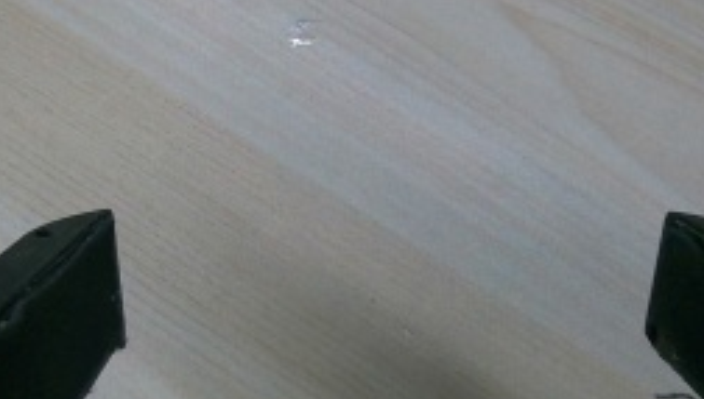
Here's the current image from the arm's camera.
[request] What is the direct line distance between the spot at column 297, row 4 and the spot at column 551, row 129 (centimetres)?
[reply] 7.5 cm.
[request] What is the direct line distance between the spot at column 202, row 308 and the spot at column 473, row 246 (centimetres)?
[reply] 6.7 cm.
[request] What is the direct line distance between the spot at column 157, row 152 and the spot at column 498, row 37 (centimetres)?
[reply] 9.5 cm.
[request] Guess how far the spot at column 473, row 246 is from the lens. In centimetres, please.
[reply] 14.8 cm.
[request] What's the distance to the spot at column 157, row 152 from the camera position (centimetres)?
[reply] 15.4 cm.
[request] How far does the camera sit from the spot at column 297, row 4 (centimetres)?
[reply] 16.6 cm.
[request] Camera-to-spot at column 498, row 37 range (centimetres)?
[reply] 16.4 cm.
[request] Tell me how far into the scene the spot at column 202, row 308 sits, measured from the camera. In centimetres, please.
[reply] 14.3 cm.
